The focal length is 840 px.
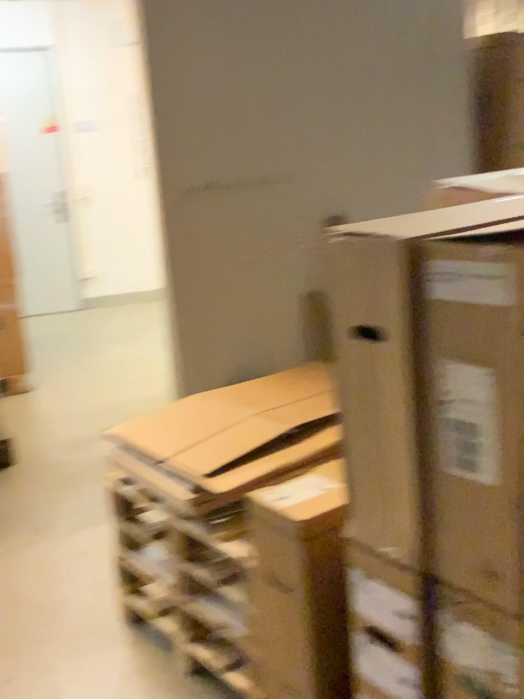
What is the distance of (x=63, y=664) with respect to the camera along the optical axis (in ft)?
8.43

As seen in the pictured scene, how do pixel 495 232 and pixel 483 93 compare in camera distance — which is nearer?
pixel 495 232

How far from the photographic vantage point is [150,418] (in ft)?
8.88

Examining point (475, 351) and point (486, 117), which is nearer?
point (475, 351)

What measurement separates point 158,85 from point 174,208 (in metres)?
0.47

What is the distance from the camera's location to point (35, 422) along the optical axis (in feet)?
15.2

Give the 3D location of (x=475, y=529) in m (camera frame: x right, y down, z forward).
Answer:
(0.38, 0.32, 1.49)

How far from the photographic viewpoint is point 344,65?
11.3 ft

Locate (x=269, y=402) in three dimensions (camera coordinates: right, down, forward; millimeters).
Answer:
(23, 173, 2731)

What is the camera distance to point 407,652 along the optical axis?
5.64 feet

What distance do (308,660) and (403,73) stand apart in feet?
8.04

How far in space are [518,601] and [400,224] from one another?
0.68 m

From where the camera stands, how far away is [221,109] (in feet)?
10.9

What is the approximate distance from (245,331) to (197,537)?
1.16 m

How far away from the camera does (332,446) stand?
2.44 meters

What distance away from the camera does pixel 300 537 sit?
1870 millimetres

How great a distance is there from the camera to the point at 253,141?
3391 mm

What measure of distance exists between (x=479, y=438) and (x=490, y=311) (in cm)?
22

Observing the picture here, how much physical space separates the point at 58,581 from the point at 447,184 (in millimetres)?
2037

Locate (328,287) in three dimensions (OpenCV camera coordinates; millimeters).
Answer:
(276, -256, 3507)
